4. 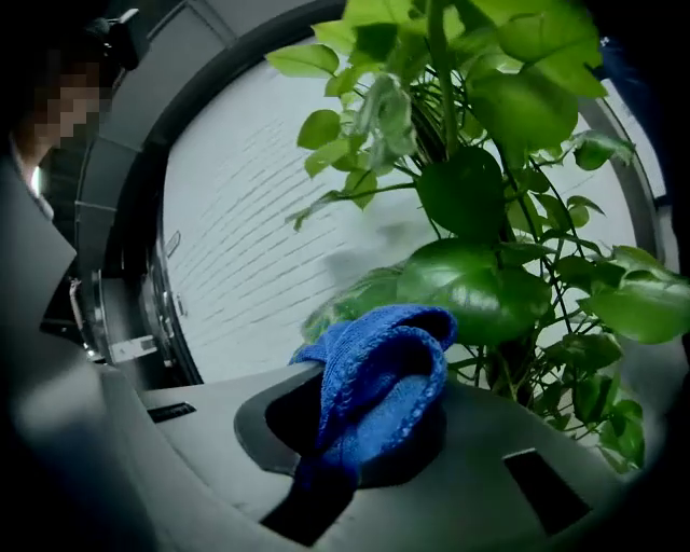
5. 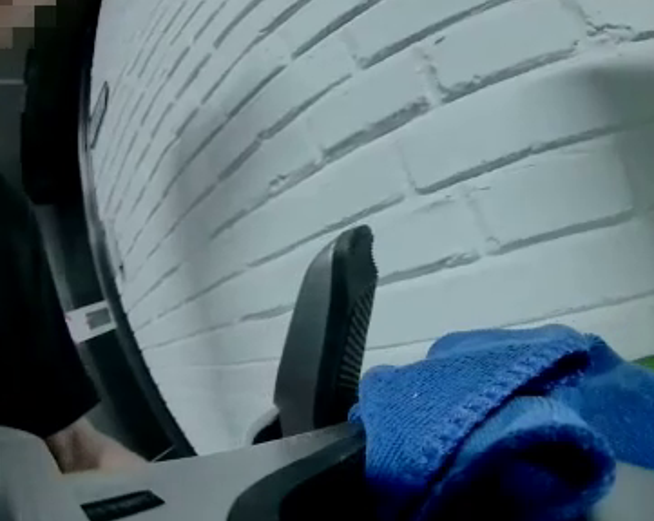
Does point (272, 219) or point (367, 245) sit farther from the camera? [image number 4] Point (272, 219) is the farther one.
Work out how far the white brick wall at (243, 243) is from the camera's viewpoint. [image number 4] The white brick wall at (243, 243) sits about 29.2 inches away.
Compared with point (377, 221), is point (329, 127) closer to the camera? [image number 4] yes
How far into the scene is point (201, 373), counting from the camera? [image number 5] 25.3 inches or so.
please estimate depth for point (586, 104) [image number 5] The camera is 5.1 inches from point (586, 104).
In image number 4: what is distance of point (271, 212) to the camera Its depth is about 27.5 inches.
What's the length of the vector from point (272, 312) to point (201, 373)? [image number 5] Best guess: 15.4 inches.
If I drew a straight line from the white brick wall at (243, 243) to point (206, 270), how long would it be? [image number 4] Looks like 14.3 inches.
